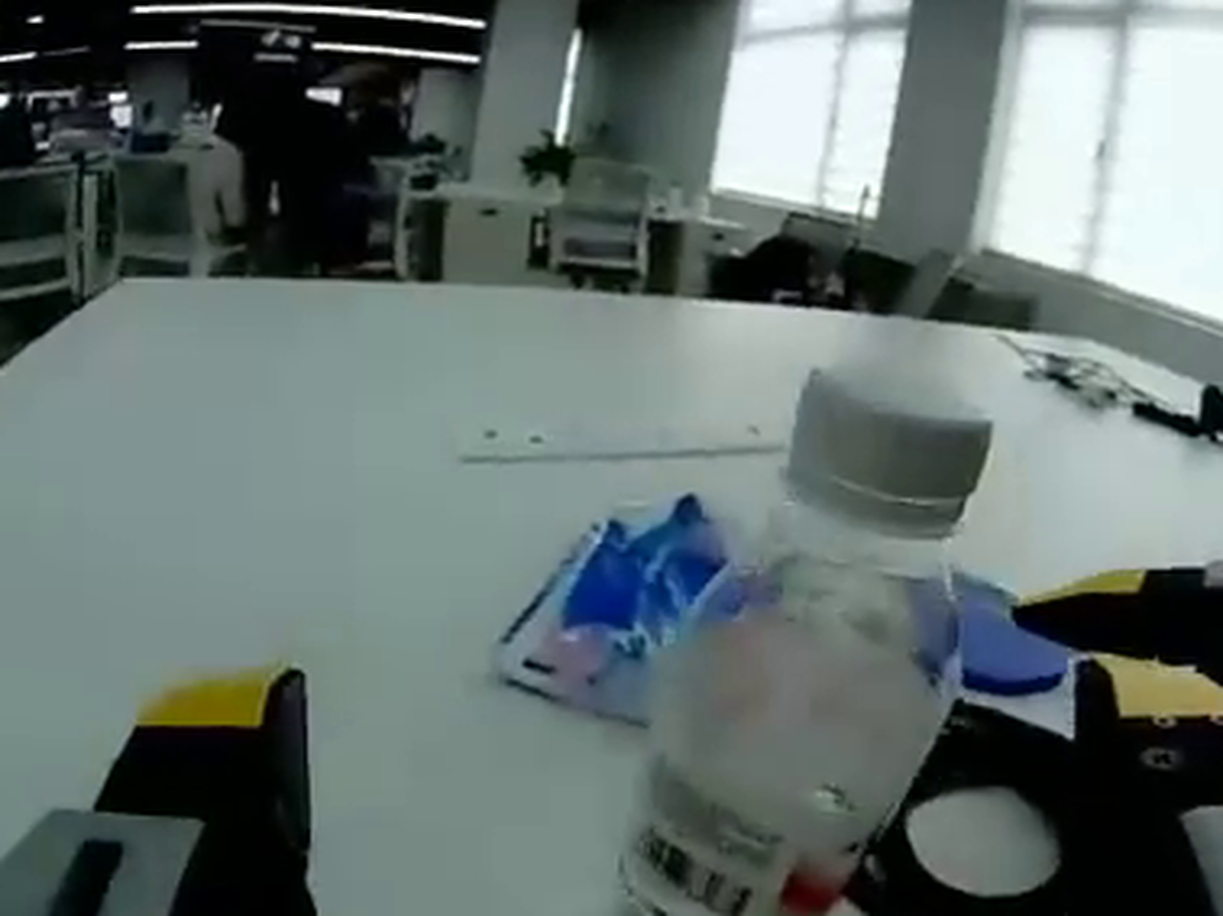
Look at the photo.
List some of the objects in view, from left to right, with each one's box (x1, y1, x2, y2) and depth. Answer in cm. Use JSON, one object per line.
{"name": "white office chair", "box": [113, 152, 243, 278], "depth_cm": 190.4}
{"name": "white ruler", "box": [459, 421, 786, 463], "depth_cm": 51.6}
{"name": "blue plastic packet", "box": [498, 495, 728, 722], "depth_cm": 33.3}
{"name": "green potted plant", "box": [518, 129, 576, 184], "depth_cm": 351.5}
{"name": "white office chair", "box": [550, 159, 654, 291], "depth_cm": 332.7}
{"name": "blue round object", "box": [961, 605, 1071, 696], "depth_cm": 29.3}

